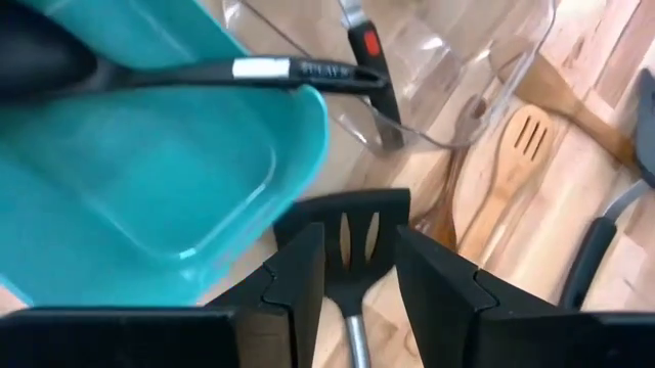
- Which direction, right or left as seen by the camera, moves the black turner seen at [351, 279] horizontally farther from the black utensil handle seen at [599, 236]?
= left
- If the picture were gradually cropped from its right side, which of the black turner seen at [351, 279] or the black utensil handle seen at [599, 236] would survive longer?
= the black turner
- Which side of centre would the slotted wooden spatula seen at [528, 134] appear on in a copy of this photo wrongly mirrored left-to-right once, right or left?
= left
